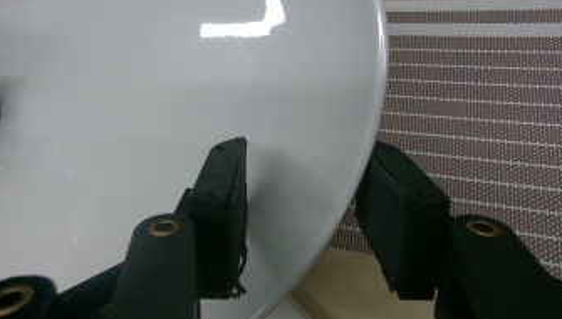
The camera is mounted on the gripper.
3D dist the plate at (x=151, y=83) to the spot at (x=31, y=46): 70 mm.
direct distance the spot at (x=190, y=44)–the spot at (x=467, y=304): 122 mm.
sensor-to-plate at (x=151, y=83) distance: 140 mm.
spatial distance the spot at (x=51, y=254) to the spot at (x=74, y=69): 80 mm.
